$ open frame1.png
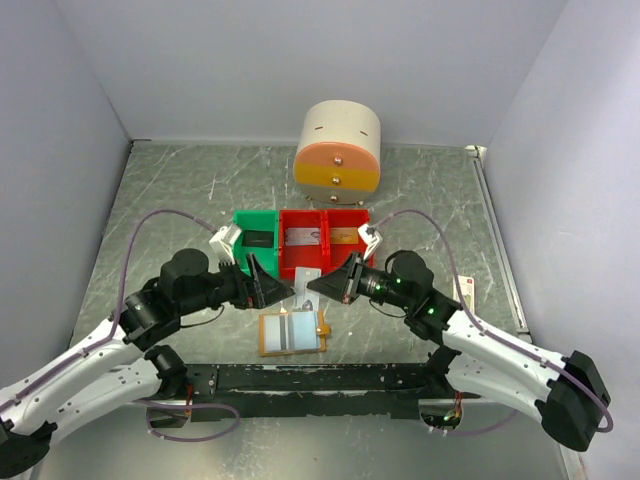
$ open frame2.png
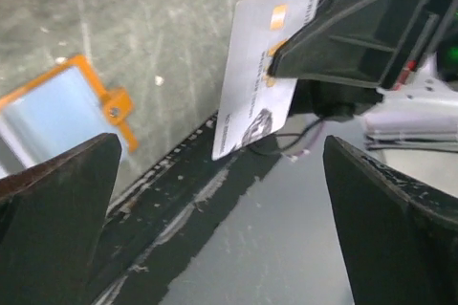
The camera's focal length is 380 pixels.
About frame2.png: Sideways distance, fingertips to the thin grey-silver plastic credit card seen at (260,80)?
0.4 inches to the right

